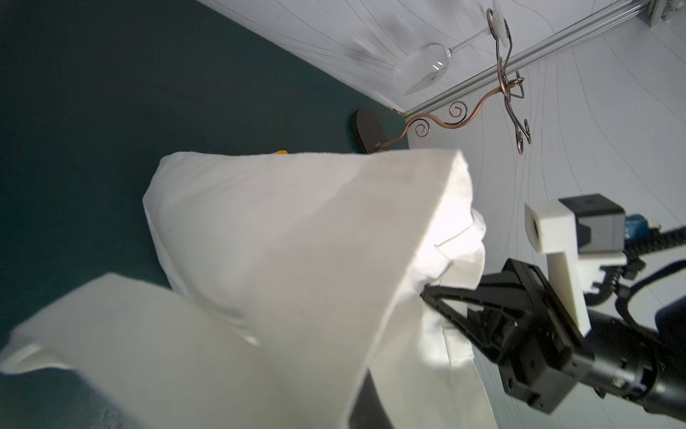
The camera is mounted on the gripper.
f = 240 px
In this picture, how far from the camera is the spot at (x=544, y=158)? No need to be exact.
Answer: ~61 cm
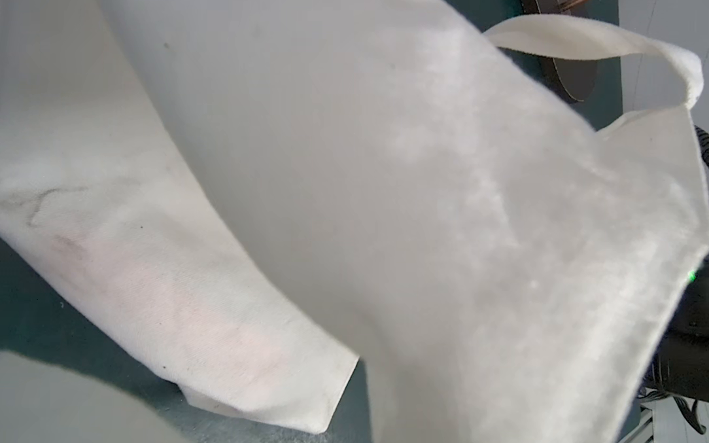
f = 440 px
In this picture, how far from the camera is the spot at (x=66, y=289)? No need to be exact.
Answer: ~23 cm
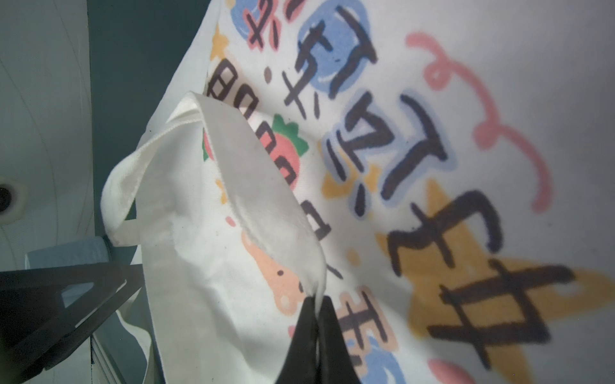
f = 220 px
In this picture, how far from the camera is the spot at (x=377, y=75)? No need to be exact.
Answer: ~9 cm
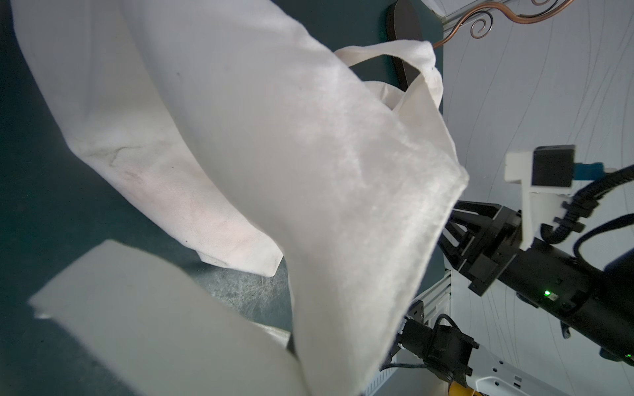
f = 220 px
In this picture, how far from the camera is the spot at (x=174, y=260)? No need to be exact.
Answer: ~23 cm
